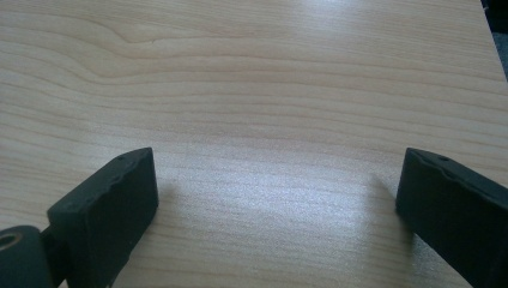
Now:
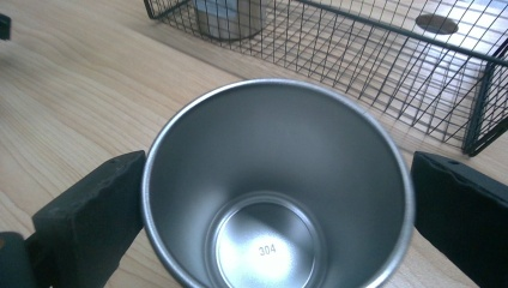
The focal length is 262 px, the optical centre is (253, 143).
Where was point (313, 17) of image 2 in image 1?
out of view
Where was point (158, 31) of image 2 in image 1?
out of view
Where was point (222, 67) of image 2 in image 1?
out of view
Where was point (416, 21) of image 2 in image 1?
out of view
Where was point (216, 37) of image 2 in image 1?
out of view
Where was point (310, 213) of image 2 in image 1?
out of view
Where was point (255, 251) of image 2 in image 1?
out of view
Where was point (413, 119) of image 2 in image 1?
out of view
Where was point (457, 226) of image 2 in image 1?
on the gripper
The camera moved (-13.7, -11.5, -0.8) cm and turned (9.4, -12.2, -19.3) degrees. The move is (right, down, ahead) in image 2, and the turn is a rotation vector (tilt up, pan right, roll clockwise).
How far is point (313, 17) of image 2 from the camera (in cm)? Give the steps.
Same point in image 1: out of view, so can't triangulate
Depth ≈ 33.9 cm
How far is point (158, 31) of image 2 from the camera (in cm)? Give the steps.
Same point in image 1: out of view, so can't triangulate
Depth ≈ 32.2 cm
